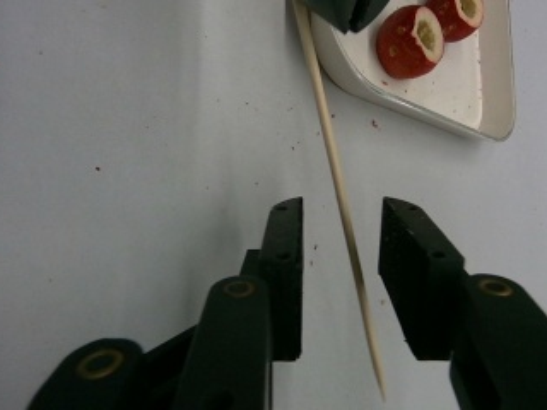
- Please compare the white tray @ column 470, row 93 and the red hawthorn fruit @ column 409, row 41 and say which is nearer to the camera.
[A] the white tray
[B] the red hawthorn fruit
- [B]
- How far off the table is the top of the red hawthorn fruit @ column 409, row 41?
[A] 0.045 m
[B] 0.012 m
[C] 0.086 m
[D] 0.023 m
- [D]
